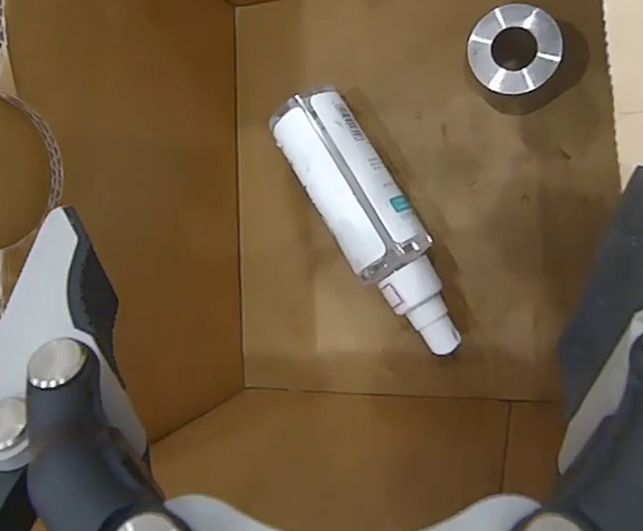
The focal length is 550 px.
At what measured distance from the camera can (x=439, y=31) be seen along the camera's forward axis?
27.7 cm

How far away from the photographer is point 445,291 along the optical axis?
0.285m

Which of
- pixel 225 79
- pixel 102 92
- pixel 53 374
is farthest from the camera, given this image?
pixel 225 79

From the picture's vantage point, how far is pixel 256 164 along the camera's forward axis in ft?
1.046

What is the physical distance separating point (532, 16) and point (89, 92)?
0.189 metres

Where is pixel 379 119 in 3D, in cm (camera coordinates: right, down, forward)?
(2.6, -7.1, 29.1)

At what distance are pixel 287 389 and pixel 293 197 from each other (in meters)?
0.101

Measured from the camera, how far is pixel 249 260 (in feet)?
1.065

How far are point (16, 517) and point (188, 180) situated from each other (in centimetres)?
21.5

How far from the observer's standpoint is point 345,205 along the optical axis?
0.858 ft

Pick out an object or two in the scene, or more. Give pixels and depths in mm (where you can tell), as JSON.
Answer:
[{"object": "white tube", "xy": [353, 201], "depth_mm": 260}, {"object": "metal ring", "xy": [514, 56]}]

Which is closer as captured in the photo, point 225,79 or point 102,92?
point 102,92

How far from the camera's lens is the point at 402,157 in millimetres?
288

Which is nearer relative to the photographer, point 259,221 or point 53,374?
point 53,374

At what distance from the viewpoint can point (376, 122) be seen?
292 mm

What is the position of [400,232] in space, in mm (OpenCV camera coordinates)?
(33, -10, 259)

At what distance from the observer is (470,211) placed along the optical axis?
278mm

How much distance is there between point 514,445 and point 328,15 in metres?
0.232
